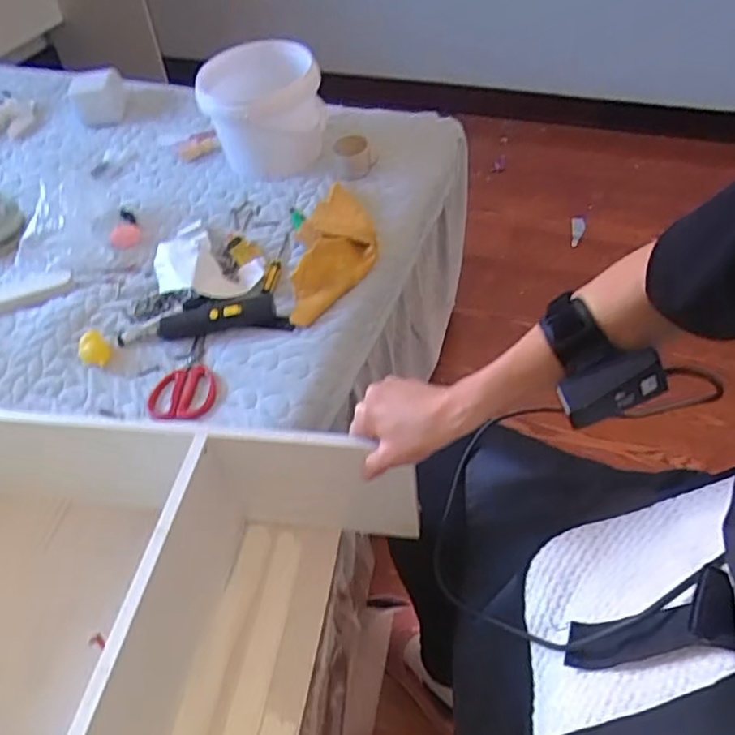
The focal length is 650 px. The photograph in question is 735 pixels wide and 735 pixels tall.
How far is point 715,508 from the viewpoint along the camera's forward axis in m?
0.427

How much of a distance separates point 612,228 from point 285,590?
1425 millimetres

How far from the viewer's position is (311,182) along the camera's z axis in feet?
3.500

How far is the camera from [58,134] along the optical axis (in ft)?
4.182

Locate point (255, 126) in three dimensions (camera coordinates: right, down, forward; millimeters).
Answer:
(-182, -394, 1062)

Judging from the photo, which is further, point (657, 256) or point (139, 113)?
point (139, 113)

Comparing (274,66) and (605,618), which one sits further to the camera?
(274,66)

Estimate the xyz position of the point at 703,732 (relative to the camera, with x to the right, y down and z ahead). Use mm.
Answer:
(164, 178, 318)

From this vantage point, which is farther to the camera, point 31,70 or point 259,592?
point 31,70

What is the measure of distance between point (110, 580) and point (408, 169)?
789 millimetres

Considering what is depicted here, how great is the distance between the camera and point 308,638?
23.37 inches

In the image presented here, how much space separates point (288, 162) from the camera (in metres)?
1.199

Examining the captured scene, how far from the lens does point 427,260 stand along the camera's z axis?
111.0cm

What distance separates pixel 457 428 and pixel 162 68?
2293 mm

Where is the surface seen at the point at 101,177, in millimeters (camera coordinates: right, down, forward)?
(-479, -342, 1171)

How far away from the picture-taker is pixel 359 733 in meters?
0.547

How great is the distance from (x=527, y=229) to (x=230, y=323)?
1.066 metres

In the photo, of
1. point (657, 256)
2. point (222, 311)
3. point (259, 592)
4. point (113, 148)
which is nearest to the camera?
point (657, 256)

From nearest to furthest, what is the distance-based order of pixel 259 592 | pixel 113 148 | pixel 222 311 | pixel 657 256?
pixel 657 256, pixel 259 592, pixel 222 311, pixel 113 148

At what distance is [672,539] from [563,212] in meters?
1.459

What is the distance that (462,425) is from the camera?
487 mm

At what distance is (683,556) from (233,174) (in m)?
0.981

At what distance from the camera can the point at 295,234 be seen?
101.7cm
